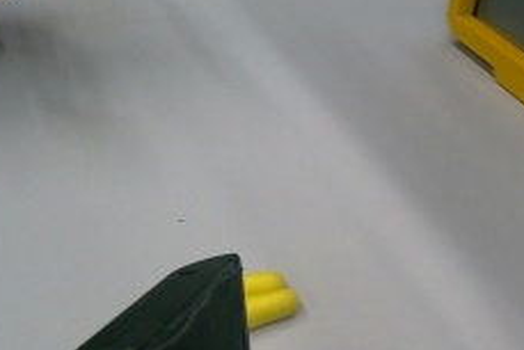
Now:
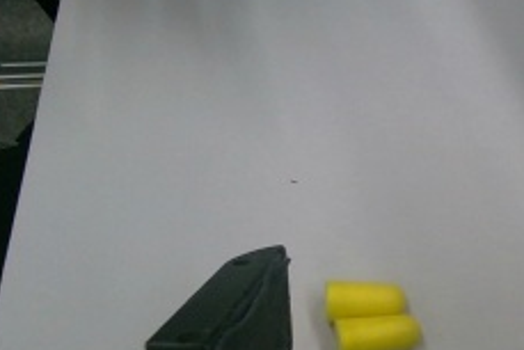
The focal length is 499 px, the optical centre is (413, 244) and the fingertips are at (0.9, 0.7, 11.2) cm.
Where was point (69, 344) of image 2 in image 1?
out of view
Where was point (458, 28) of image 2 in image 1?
[293, 95]
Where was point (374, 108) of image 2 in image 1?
[237, 160]
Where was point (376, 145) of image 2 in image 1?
[244, 186]
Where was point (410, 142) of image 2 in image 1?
[271, 181]
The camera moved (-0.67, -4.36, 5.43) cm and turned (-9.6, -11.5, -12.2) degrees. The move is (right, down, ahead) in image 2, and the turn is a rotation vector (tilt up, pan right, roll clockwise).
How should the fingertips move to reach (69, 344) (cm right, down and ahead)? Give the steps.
Match in image 1: out of view, so can't triangulate
Depth by eye ≈ 13.9 cm
Right of the camera = (x - centre x) × depth / focal length = (69 - 413) × 13.9 / 499 = -9.6 cm
Down from the camera = (y - centre y) × depth / focal length = (344 - 244) × 13.9 / 499 = 2.8 cm
From the fingertips = (right, down, depth) - fingertips = (-9.6, 2.8, 13.9) - (0.9, 0.7, 11.2) = (-10.5, 2.1, 2.7) cm
Is that point where the fingertips would close? no
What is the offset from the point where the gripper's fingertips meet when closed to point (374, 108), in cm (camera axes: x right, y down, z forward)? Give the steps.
Match in image 1: (237, 160)
Lens distortion: small
Corrected for the turn = (237, 160) rotated by (9.6, 11.5, 12.2) degrees = (368, 52)
Parallax in y = 52 - 108 = -56 px
Pixels from centre = 52 - 244 = -192 px
Depth = (focal length × move down - pixels from centre × move ahead) / parallax = (499 × (-4.36) - (-192) × 5.43) / (-56) = (-2175.64 - (-1042.56)) / (-56) = -1133.08 / (-56) = 20.2 cm
Right of the camera = (x - centre x) × depth / focal length = (374 - 413) × 20.2 / 499 = -1.6 cm
Down from the camera = (y - centre y) × depth / focal length = (108 - 244) × 20.2 / 499 = -5.5 cm
From the fingertips = (right, down, depth) - fingertips = (-1.6, -5.5, 20.2) - (0.9, 0.7, 11.2) = (-2.5, -6.2, 9.0) cm
Is that point where the fingertips would close? no
